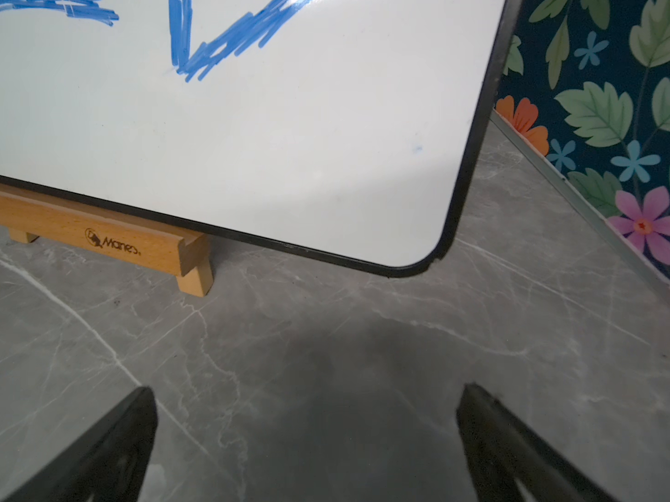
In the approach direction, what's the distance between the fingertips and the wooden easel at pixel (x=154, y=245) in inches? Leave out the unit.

3.1

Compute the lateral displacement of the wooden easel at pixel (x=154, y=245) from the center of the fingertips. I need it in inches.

3.0 left

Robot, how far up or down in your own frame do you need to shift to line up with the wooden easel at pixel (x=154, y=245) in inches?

0.3 up

